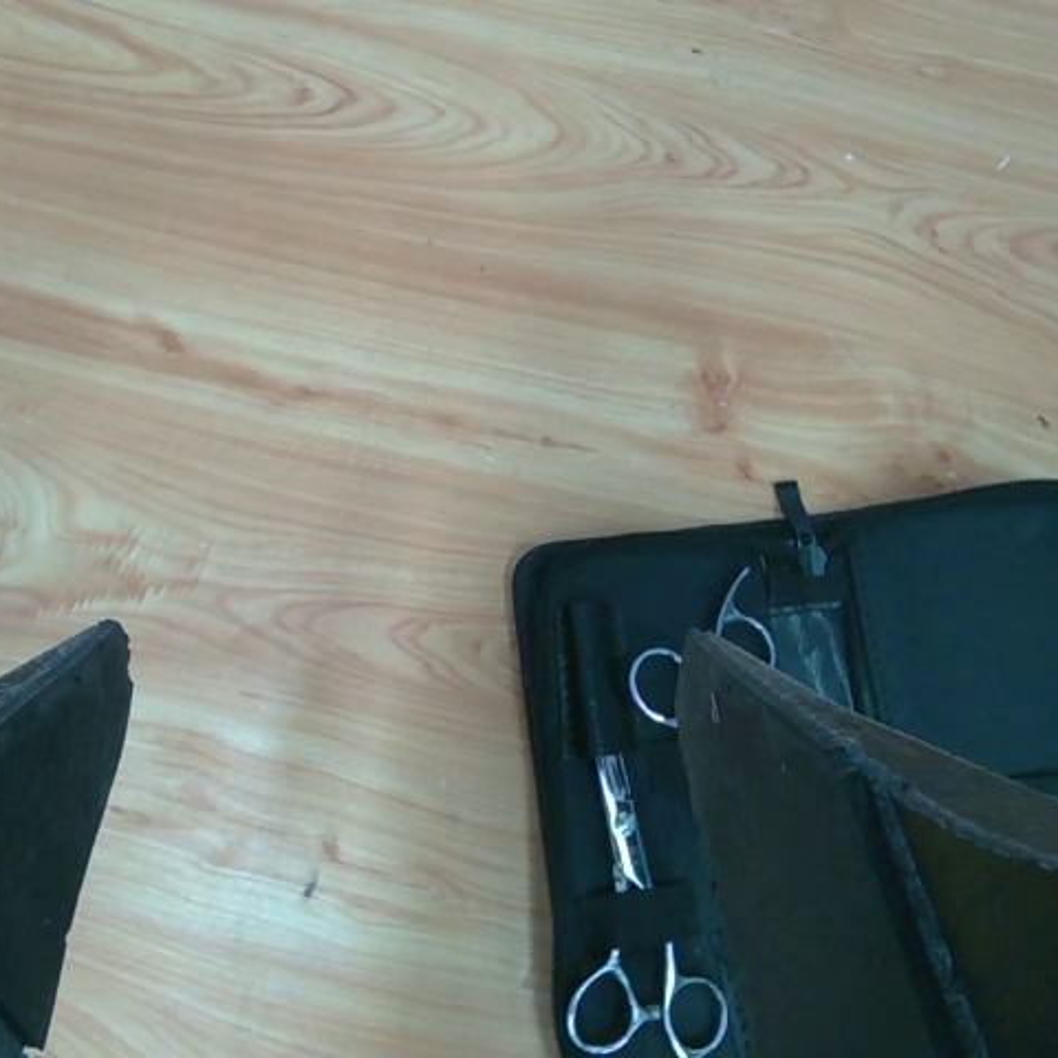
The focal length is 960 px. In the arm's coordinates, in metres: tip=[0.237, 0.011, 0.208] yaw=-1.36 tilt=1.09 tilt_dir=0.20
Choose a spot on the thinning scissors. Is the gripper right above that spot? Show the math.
Thinning scissors: at (616, 792)
Where the gripper would land: (395, 692)
Offset right in the image ≈ 0.077 m
Offset up in the image ≈ -0.034 m
Image right, in the arm's axes = (cos(yaw), sin(yaw)) = (cos(-1.36), sin(-1.36)) = (0.209, -0.978)
Image up, in the arm's axes = (-sin(yaw), cos(yaw)) = (0.978, 0.209)
Move = offset right × image right + offset up × image up = 0.077 × (0.209, -0.978) + (-0.034) × (0.978, 0.209) = (-0.017, -0.082) m
Target = tip + move = (0.237, 0.011) + (-0.017, -0.082) = (0.220, -0.071) m
Length of the move = √((-0.017)² + (-0.082)²) = 0.084 m
Lined up (within 0.02 m)? 0.084 ≥ 0.02, so no
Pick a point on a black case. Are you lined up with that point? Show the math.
Black case: at (973, 600)
Where the gripper would land: (395, 692)
Offset right in the image ≈ 0.202 m
Offset up in the image ≈ 0.032 m
Image right, in the arm's axes = (cos(yaw), sin(yaw)) = (cos(-1.36), sin(-1.36)) = (0.209, -0.978)
Image up, in the arm's axes = (-sin(yaw), cos(yaw)) = (0.978, 0.209)
Move = offset right × image right + offset up × image up = 0.202 × (0.209, -0.978) + 0.032 × (0.978, 0.209) = (0.074, -0.191) m
Target = tip + move = (0.237, 0.011) + (0.074, -0.191) = (0.311, -0.180) m
Length of the move = √(0.074² + (-0.191)²) = 0.205 m
Lined up (within 0.02 m)? 0.205 ≥ 0.02, so no
